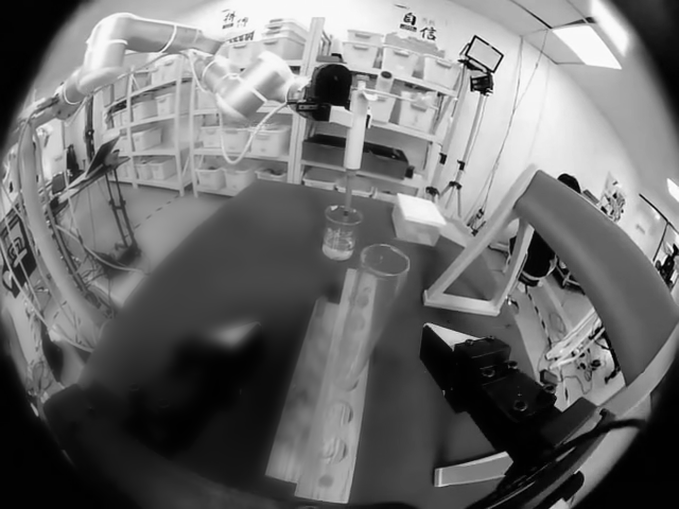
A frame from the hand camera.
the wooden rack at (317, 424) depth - 4.8 in
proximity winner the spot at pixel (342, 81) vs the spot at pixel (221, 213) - The spot at pixel (342, 81)
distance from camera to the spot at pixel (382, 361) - 10.2 in
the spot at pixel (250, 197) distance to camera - 21.9 in
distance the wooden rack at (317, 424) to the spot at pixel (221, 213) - 19.4 in
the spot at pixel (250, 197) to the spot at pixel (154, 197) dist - 99.6 in
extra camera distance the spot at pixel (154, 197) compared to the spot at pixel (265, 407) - 69.3 in
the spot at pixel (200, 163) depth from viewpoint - 78.1 in
